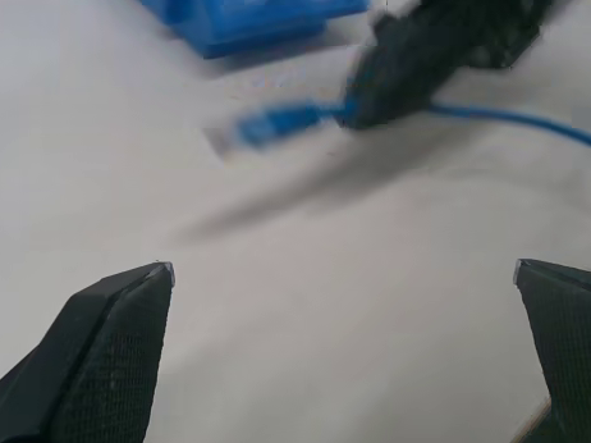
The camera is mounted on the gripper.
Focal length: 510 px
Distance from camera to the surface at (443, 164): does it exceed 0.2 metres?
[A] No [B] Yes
[B]
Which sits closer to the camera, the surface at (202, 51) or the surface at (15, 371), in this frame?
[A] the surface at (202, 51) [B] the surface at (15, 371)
[B]
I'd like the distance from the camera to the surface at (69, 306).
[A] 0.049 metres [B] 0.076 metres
[B]
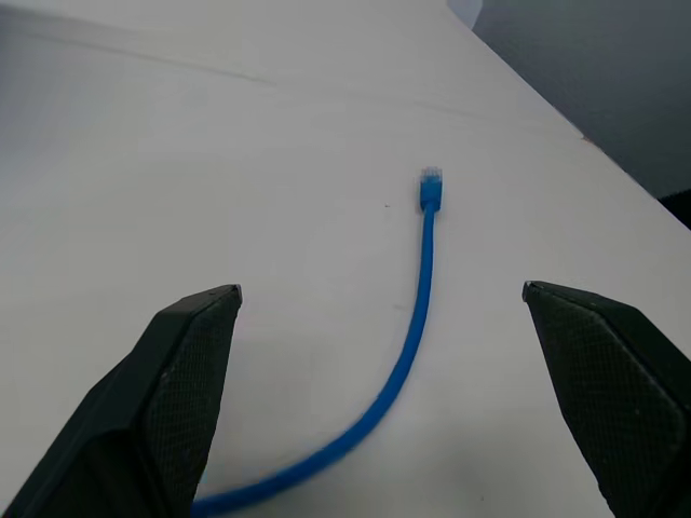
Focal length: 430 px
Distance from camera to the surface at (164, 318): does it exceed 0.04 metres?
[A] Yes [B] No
[A]
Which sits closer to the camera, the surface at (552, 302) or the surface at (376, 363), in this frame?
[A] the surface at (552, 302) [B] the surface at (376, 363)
[A]
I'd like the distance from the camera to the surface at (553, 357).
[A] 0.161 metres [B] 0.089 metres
[B]
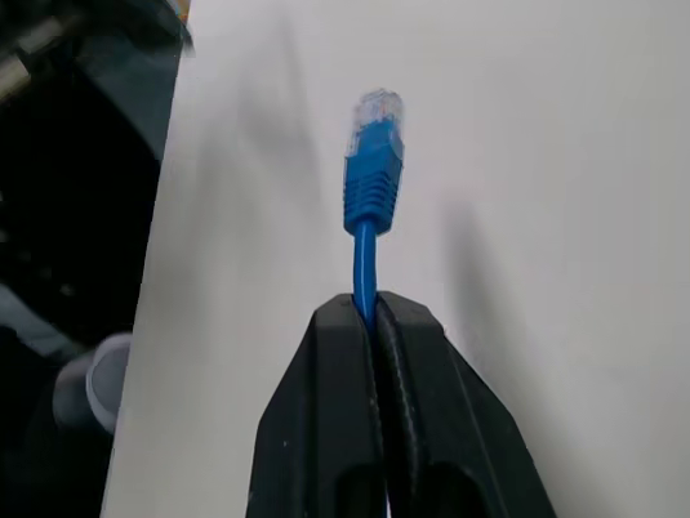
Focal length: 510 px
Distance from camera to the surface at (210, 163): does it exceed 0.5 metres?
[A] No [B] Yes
[A]
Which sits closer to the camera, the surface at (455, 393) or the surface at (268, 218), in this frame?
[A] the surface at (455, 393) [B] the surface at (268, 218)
[A]
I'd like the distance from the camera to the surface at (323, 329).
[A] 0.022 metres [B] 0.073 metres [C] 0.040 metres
[B]
